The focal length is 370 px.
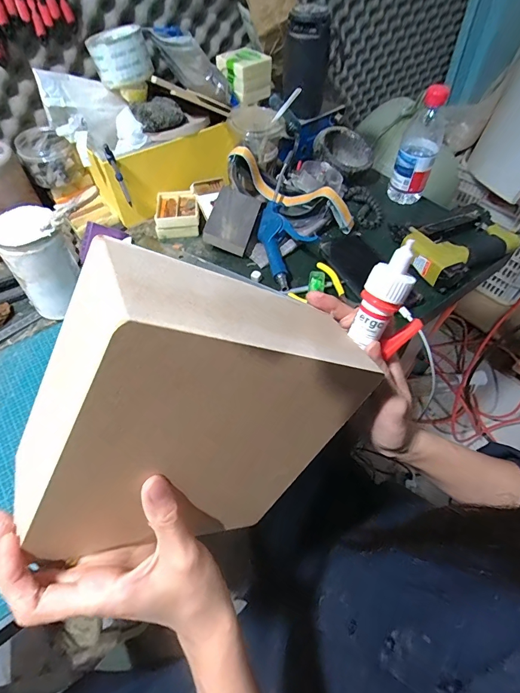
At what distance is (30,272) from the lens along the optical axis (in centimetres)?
45.0

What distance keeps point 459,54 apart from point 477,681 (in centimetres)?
154.0

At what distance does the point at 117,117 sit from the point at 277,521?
0.671 metres

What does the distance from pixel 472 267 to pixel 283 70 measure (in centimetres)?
50.8

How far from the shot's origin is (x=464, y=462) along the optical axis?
1.129 feet

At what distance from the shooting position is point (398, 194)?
680 millimetres

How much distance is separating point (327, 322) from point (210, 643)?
0.245 meters

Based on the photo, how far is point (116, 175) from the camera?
565 mm

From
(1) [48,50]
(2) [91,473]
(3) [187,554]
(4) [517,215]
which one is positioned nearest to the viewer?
(2) [91,473]

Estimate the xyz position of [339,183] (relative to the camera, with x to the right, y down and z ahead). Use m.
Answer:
(0.143, -0.294, 0.666)

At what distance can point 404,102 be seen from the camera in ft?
3.180

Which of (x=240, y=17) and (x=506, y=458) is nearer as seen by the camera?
(x=506, y=458)

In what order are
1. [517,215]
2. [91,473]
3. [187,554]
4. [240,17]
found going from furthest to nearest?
1. [517,215]
2. [240,17]
3. [187,554]
4. [91,473]

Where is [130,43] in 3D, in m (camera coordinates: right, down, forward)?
(-0.190, -0.446, 0.545)

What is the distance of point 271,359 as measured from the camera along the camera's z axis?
0.661ft

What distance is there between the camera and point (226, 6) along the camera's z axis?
692mm

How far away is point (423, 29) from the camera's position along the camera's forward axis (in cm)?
104.4

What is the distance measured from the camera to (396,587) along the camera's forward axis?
31.5 centimetres

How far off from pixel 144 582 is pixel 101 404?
5.20 inches

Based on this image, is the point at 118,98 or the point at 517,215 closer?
the point at 118,98

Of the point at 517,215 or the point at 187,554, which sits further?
the point at 517,215

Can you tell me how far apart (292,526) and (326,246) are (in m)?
0.431

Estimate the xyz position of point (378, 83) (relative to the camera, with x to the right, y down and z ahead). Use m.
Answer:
(0.335, -0.742, 1.049)
